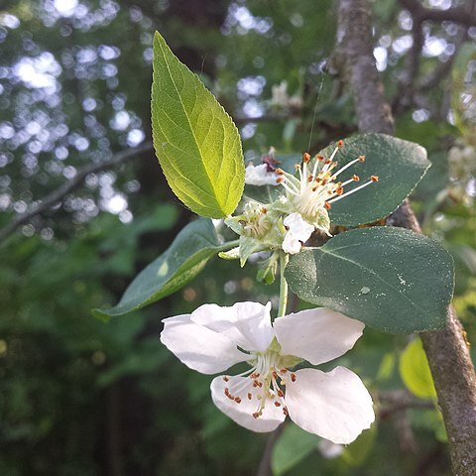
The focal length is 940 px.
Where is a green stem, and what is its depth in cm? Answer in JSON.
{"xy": [283, 285], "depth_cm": 17.9}
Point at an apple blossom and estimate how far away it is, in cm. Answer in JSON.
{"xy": [274, 366], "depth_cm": 18.5}
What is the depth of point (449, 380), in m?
0.170
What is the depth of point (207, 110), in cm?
17.4
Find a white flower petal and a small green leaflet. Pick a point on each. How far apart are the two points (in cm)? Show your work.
White flower petal: pixel (316, 334), depth ≈ 17.2 cm
Small green leaflet: pixel (193, 139), depth ≈ 17.6 cm
Gap across the image ≈ 4.3 cm
Depth gap = 17.6 - 17.2 = 0.4 cm
Distance = √(gap across the image² + depth gap²) = √(4.3² + 0.4²) = 4.3 cm
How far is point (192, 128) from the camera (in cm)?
17.4
